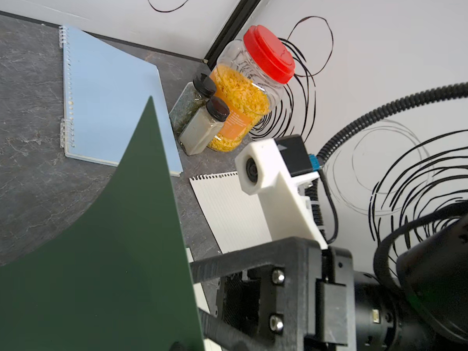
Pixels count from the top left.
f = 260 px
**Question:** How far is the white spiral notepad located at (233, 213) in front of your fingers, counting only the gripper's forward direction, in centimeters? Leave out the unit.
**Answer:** 38

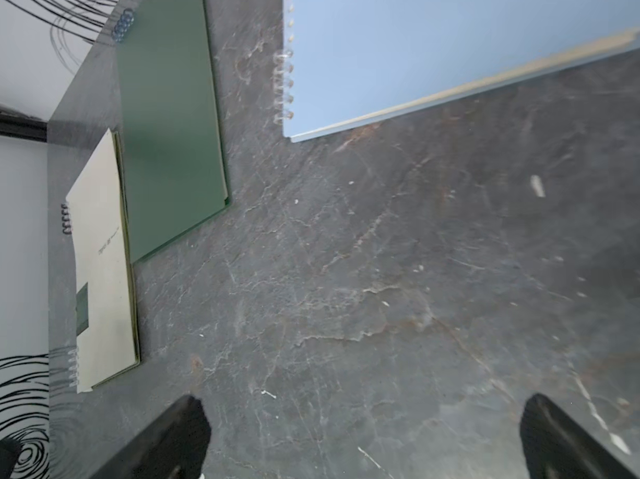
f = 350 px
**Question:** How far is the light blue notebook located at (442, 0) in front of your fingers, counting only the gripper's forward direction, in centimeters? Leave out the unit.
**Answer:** 14

